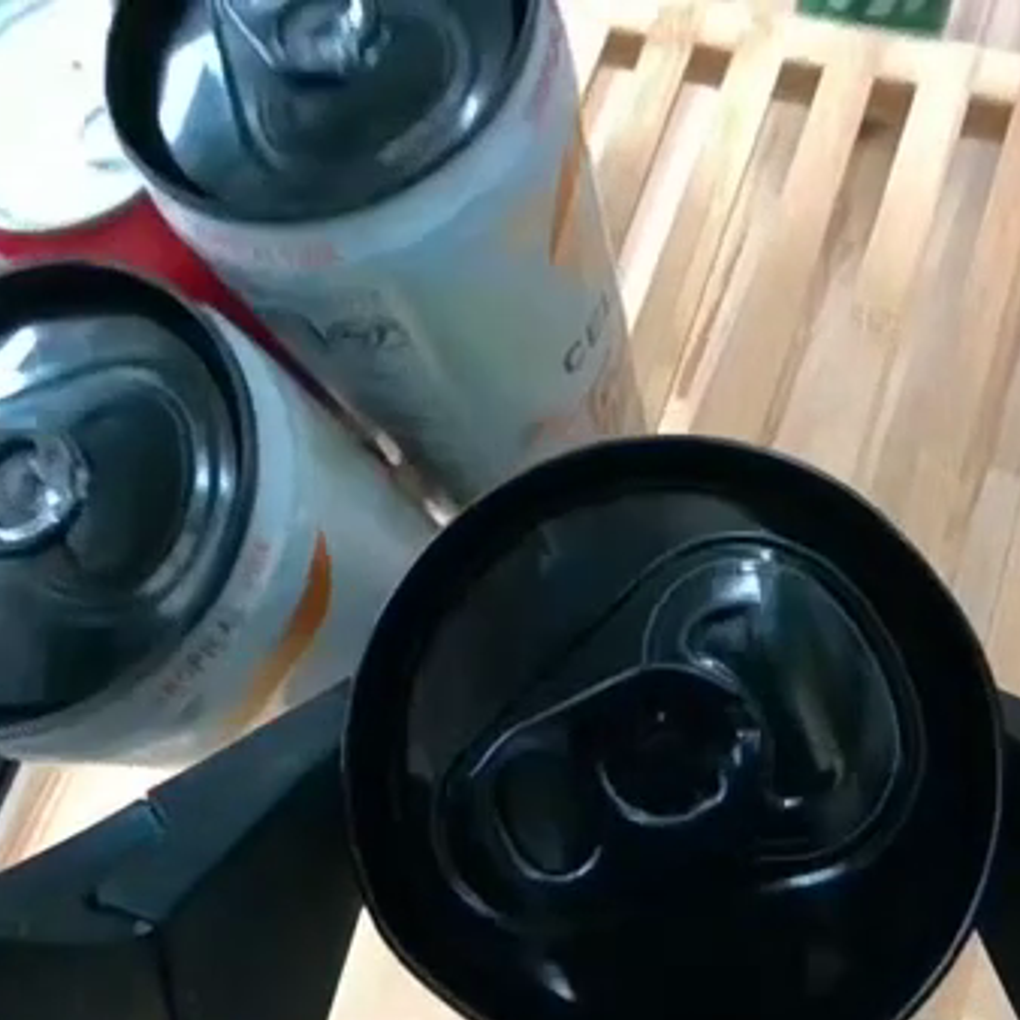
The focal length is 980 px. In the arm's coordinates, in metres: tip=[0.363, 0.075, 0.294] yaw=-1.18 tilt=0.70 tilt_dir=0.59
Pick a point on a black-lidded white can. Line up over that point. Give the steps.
Black-lidded white can: at (107, 538)
Spot straight below the gripper: (664, 721)
Gap right in the picture: about -0.055 m
Gap up in the picture: about 0.017 m
Picture right, in the arm's axes = (cos(yaw), sin(yaw)) = (cos(-1.18), sin(-1.18)) = (0.381, -0.925)
Picture up, in the arm's axes = (-sin(yaw), cos(yaw)) = (0.925, 0.381)
Move = gap right * picture right + gap up * picture up = -0.055 * (0.381, -0.925) + 0.017 * (0.925, 0.381) = (-0.005, 0.057) m
New position = tip + move = (0.363, 0.075) + (-0.005, 0.057) = (0.358, 0.132) m
Distance to move = sqrt((-0.005)^2 + 0.057^2) = 0.057 m
Already lined up (within 0.02 m)? 0.057 >= 0.02, so no
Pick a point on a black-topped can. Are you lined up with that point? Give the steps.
Black-topped can: at (677, 728)
Spot straight below the gripper: (664, 721)
Gap right in the picture: about 0.003 m
Gap up in the picture: about -0.005 m
Picture right, in the arm's axes = (cos(yaw), sin(yaw)) = (cos(-1.18), sin(-1.18)) = (0.381, -0.925)
Picture up, in the arm's axes = (-sin(yaw), cos(yaw)) = (0.925, 0.381)
Move = gap right * picture right + gap up * picture up = 0.003 * (0.381, -0.925) + (-0.005) * (0.925, 0.381) = (-0.003, -0.005) m
New position = tip + move = (0.363, 0.075) + (-0.003, -0.005) = (0.360, 0.070) m
Distance to move = sqrt((-0.003)^2 + (-0.005)^2) = 0.006 m
Lined up (within 0.02 m)? 0.006 < 0.02, so yes
